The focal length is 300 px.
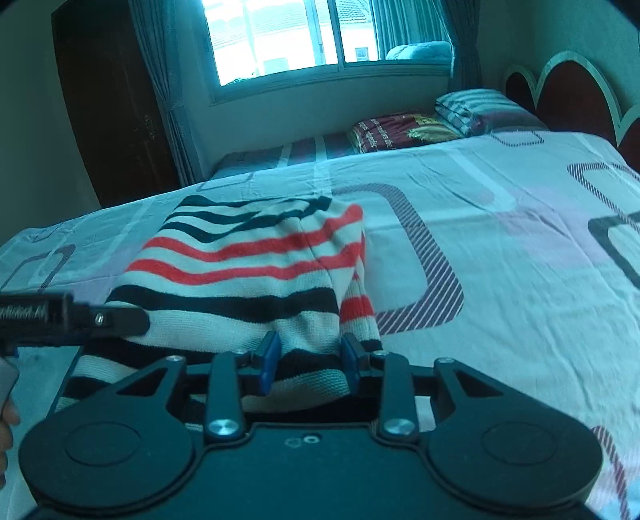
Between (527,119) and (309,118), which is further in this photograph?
(309,118)

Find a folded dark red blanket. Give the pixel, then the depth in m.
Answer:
(400, 130), 1.238 m

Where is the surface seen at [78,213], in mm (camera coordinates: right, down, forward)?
(-1814, -462, 1723)

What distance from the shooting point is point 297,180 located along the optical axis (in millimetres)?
449

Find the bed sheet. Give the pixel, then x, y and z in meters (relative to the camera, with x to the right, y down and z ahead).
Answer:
(499, 239), at (0.184, -0.033, 0.254)

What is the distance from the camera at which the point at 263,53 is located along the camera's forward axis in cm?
156.4

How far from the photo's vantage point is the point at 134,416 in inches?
2.13

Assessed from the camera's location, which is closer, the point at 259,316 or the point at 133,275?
the point at 259,316

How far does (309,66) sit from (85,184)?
1.89 meters

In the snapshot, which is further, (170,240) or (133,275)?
(170,240)

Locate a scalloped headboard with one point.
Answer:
(572,100)

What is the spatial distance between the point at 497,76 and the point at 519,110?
0.67 m

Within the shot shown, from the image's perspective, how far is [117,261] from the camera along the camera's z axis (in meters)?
0.35

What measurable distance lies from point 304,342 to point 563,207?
1.196 ft

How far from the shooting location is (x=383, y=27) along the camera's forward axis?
2164mm

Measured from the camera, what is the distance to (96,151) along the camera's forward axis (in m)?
1.67

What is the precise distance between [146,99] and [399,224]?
6.636 ft

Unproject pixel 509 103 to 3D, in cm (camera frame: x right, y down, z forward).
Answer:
(102.6, -89.6, 112.7)

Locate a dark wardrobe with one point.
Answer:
(107, 112)

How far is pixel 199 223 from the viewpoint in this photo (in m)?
0.28

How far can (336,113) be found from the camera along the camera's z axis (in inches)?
65.98
